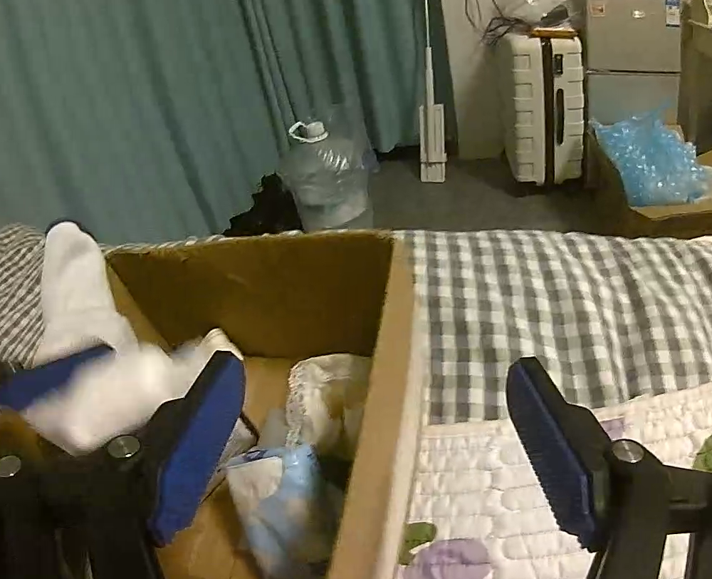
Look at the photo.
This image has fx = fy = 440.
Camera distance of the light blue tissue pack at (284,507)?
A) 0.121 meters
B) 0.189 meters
B) 0.189 meters

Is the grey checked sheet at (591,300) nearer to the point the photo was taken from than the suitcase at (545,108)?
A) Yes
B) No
A) Yes

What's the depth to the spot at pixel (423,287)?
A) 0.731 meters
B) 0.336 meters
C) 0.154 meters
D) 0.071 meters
B) 0.336 meters

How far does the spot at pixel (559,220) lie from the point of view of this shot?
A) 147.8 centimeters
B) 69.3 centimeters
A) 147.8 centimeters

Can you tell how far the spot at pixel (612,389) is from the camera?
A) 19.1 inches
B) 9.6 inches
B) 9.6 inches

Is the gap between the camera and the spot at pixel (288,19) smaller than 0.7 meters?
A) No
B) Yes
A) No

